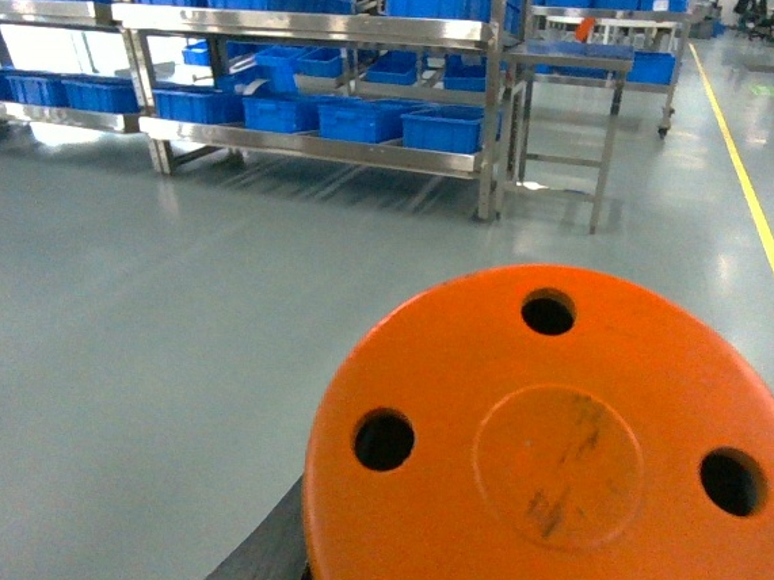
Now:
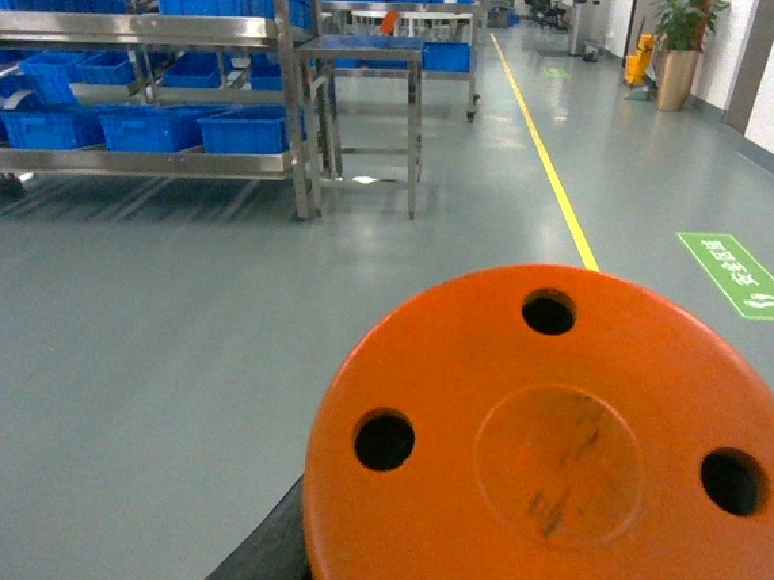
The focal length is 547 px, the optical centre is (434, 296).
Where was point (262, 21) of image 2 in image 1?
[477, 24]
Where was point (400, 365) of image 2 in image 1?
moved
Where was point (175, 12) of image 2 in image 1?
[399, 14]
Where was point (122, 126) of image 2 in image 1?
[335, 116]
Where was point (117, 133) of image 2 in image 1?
[330, 122]
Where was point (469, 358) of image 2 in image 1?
moved
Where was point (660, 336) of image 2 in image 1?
on the gripper
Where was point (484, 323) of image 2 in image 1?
moved
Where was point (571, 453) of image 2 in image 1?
on the gripper
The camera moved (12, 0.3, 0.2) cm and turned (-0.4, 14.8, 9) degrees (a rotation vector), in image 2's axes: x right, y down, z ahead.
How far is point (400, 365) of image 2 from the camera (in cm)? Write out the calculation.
Same point in image 1: it moved, so can't triangulate
Depth by eye ≈ 8.2 cm
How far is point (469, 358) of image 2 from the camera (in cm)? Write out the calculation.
Same point in image 1: it moved, so can't triangulate
Depth by eye ≈ 8.2 cm
